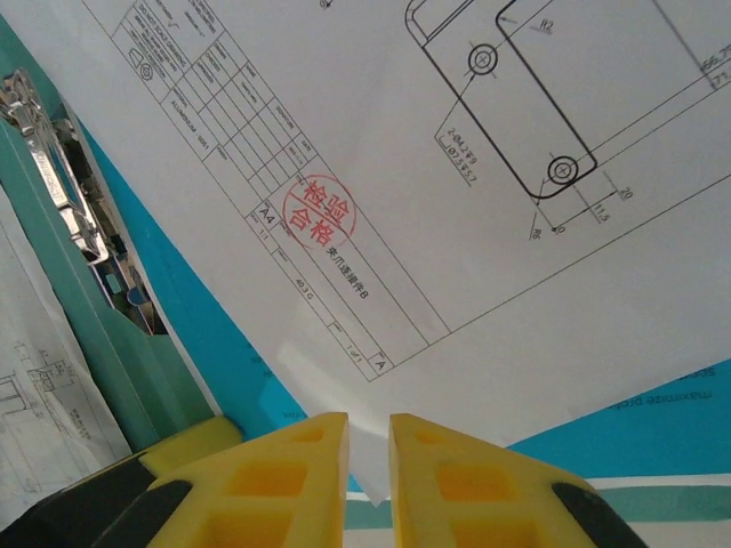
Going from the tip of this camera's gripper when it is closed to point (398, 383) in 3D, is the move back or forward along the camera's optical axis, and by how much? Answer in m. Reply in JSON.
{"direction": "forward", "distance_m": 0.056}

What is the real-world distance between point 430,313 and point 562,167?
56mm

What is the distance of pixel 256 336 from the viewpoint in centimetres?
16.5

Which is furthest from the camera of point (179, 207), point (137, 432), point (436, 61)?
point (137, 432)

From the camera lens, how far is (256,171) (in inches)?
5.78

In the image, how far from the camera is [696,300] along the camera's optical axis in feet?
0.382

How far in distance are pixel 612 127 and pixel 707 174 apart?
25 mm

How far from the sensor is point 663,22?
4.04 inches

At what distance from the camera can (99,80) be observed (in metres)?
0.158

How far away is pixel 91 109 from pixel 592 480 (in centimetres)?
21.4

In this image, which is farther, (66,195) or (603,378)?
(66,195)

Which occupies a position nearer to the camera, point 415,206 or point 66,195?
point 415,206

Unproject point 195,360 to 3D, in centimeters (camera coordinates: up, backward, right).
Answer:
(-3.5, -18.2, -6.8)

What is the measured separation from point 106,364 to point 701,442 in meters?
0.230

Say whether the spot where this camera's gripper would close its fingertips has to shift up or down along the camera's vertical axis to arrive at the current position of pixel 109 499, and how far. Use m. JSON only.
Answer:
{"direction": "down", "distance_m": 0.041}

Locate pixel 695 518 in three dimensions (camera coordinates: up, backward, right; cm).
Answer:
(-7.4, -13.4, 10.0)

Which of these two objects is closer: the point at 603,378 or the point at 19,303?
the point at 603,378

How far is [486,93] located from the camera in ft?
0.388

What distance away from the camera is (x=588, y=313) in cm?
12.7

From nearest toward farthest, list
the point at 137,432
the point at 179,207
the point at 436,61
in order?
the point at 436,61, the point at 179,207, the point at 137,432

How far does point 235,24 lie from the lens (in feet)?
0.443

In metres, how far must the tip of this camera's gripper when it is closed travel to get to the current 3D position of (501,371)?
0.062

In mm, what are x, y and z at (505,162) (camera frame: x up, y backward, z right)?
(30, -121, 38)

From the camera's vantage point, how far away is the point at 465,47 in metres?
0.117

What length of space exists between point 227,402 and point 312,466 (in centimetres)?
12.6

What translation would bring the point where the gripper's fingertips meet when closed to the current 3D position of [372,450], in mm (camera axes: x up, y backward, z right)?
(-29, -65, 2)

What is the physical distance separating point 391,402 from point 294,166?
85 millimetres
